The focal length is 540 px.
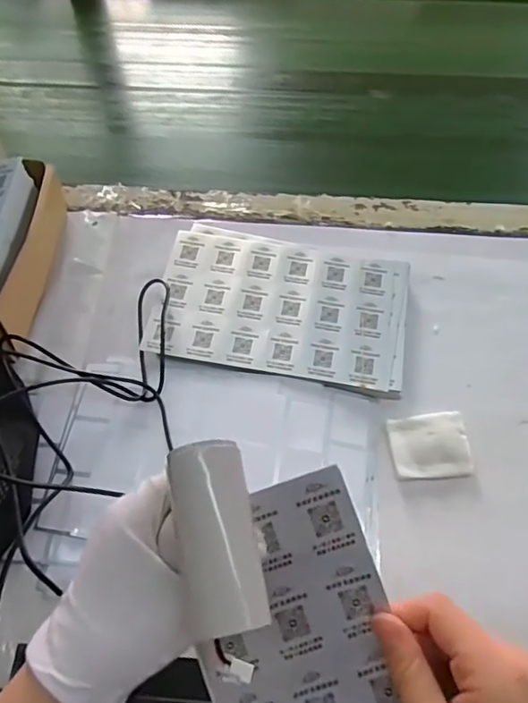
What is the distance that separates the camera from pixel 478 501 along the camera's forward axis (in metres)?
0.412

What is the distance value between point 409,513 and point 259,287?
0.735 ft

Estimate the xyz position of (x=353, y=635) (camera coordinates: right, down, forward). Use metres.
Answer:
(0.045, 0.143, 0.273)

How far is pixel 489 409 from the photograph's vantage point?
44.6 centimetres

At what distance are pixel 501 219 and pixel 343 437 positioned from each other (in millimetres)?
287

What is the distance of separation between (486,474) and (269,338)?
0.661 feet

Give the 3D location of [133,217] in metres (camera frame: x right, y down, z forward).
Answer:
(-0.129, -0.133, 0.538)

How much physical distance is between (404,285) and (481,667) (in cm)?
31.7

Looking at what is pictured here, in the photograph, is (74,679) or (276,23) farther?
(276,23)

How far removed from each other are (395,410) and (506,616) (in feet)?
0.533

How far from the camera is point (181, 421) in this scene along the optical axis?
1.385 feet

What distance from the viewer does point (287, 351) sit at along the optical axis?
1.480 feet

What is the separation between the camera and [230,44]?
28.39 inches

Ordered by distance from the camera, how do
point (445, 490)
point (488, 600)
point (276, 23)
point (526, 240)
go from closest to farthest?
point (488, 600)
point (445, 490)
point (526, 240)
point (276, 23)

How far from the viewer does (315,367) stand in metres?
0.445

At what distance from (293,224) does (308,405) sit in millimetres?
200

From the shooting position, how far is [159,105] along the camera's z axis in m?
0.649

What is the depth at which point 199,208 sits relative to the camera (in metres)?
0.549

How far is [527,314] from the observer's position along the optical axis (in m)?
0.489

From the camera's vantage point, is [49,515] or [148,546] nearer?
[148,546]

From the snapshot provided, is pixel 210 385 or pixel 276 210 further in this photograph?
pixel 276 210

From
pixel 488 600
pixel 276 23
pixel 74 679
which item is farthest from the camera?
pixel 276 23

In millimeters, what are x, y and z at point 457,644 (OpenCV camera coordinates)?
(87, 132, 245)
